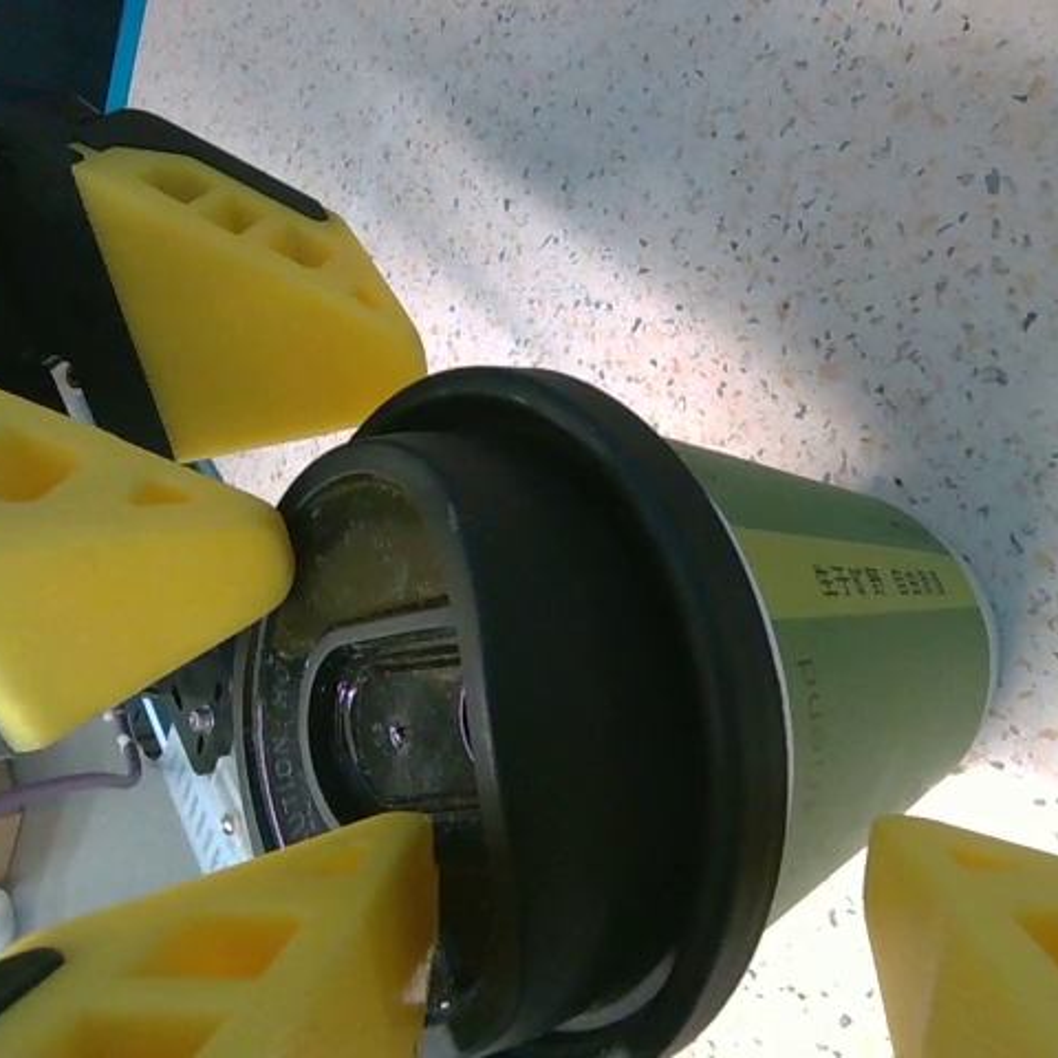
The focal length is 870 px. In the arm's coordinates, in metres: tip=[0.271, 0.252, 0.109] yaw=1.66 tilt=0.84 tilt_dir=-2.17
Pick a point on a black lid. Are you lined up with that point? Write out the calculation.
Black lid: pixel (576, 664)
Where the gripper would land if lowered vertically: (655, 858)
Error right in the picture ≈ 0.004 m
Error up in the picture ≈ 0.023 m
Picture right, in the arm's axes = (cos(yaw), sin(yaw)) = (cos(1.66), sin(1.66)) = (-0.089, 0.996)
Picture up, in the arm's axes = (-sin(yaw), cos(yaw)) = (-0.996, -0.089)
Move = error right × picture right + error up × picture up = 0.004 × (-0.089, 0.996) + 0.023 × (-0.996, -0.089) = (-0.023, 0.002) m
Target = tip + move = (0.271, 0.252) + (-0.023, 0.002) = (0.248, 0.254) m
Length of the move = √((-0.023)² + 0.002²) = 0.023 m
Lined up (within 0.02 m)? 0.023 ≥ 0.02, so no
